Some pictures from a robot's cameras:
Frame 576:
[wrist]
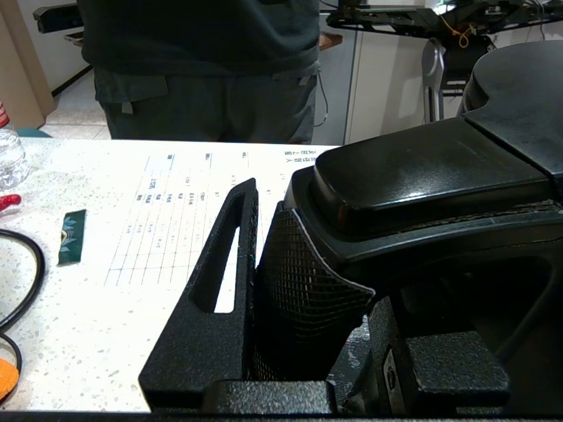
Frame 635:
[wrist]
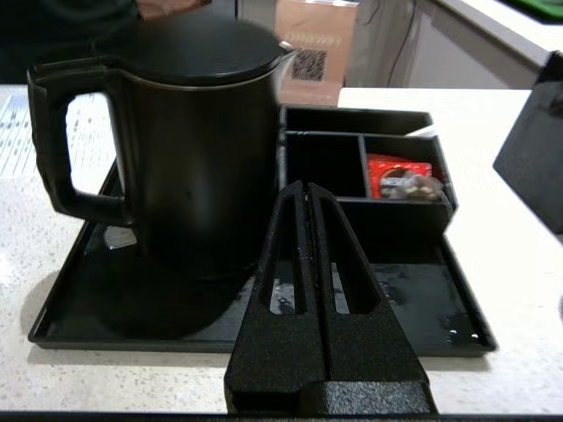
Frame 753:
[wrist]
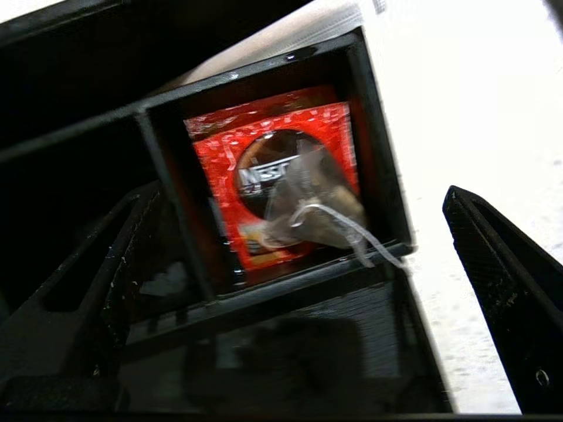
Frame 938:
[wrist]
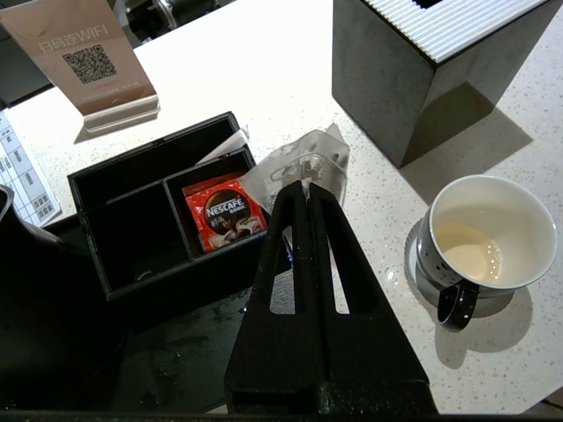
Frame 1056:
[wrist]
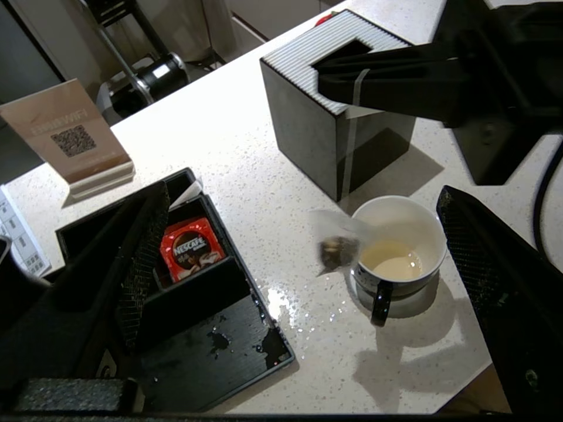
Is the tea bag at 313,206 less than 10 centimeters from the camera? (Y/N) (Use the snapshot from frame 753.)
N
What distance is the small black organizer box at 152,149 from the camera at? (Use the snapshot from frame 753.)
13.5 centimeters
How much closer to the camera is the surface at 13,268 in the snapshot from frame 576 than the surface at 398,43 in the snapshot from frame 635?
130.7 centimeters
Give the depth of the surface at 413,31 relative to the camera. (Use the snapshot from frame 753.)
22.0 centimeters
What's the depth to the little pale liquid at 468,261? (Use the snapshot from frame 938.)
36.0 centimeters
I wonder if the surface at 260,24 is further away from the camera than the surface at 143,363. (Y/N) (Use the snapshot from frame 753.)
N
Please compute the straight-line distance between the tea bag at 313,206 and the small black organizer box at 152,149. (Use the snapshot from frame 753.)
6.6 centimeters
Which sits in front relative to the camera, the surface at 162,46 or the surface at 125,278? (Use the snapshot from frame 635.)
the surface at 162,46
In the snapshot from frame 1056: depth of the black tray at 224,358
40.5 centimeters
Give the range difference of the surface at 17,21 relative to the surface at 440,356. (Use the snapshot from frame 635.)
28.2 centimeters
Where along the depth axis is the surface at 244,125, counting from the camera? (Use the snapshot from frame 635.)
26.1 centimeters
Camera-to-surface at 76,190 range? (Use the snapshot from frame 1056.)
55.6 centimeters
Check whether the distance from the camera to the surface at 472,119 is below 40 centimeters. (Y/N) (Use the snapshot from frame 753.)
Y
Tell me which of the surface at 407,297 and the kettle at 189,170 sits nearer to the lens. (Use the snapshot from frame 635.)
the kettle at 189,170
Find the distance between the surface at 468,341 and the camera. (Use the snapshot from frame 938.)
34.5 centimeters
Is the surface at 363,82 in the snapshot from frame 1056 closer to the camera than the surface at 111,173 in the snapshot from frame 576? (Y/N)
Y
